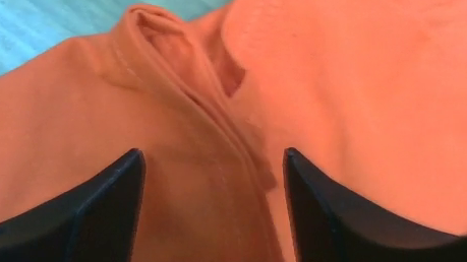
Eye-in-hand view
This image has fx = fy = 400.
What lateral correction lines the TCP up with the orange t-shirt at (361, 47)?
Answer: 65 mm to the right
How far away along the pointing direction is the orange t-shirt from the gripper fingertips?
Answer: ~51 mm
